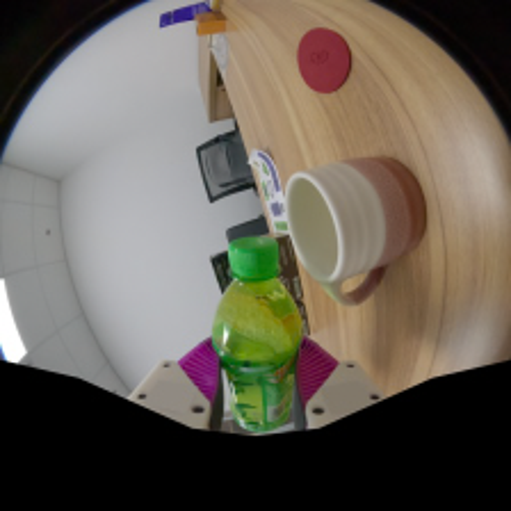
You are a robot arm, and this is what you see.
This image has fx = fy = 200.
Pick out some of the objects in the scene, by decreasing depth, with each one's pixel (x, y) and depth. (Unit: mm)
- black office chair: [258, 226], 1302 mm
- black office chair: [224, 167], 1064 mm
- ceramic mug: [345, 217], 88 mm

